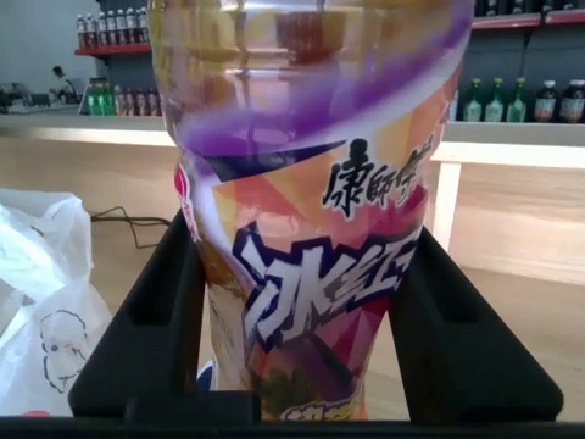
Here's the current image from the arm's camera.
Give me the range from the camera to the bottle at (301, 183). 2.8 in
How far into the scene is pixel (500, 404), counting from the camera? 2.6 in
Is pixel (417, 331) out past 7.1 in from the camera? no
